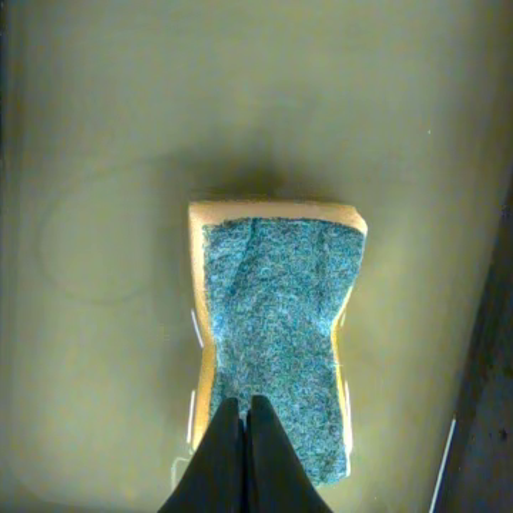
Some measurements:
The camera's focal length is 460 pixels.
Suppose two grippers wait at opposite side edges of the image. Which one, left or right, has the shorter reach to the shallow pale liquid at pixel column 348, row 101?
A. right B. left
A
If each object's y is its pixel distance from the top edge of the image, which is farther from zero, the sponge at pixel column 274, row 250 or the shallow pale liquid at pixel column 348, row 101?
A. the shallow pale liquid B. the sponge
B
